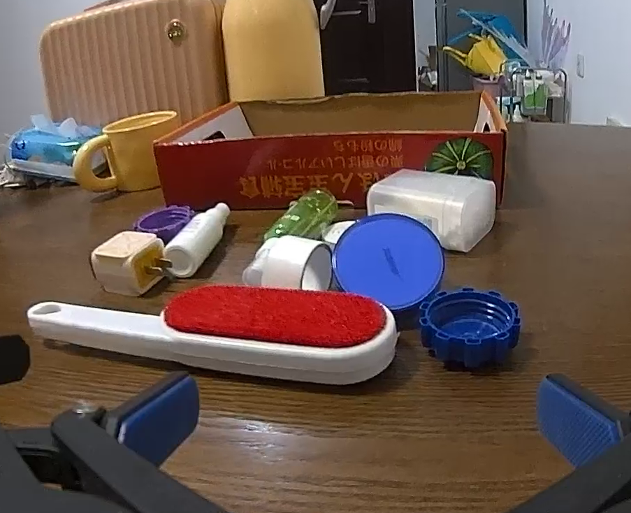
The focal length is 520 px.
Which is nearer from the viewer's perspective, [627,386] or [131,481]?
[131,481]

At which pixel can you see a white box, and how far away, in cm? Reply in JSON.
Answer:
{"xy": [435, 205], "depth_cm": 36.6}

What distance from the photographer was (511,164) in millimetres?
550

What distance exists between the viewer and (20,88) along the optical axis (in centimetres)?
308.0

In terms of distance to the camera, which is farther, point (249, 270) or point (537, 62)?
point (537, 62)

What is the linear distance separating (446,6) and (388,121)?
8.710ft

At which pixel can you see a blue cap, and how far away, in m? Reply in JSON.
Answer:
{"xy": [470, 321], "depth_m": 0.275}

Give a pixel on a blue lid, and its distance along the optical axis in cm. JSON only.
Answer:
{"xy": [388, 261], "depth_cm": 30.3}

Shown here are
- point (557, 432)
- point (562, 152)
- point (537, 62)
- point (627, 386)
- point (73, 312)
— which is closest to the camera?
point (557, 432)

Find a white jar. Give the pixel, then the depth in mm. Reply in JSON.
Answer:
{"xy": [292, 261], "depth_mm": 296}

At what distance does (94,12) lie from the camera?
668 mm

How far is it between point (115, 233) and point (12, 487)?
1.485 ft

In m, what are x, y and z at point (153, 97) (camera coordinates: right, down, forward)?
(-0.240, -0.230, 0.711)

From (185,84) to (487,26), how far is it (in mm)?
2085

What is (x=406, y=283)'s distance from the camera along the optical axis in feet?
0.96

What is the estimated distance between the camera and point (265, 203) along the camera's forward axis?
1.579ft

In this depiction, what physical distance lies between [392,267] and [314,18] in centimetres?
50.7

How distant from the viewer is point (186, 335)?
0.867ft

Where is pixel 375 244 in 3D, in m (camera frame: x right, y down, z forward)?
(0.036, -0.007, 0.311)

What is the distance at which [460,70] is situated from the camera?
297.1 centimetres

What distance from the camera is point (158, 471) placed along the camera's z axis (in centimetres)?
7.0
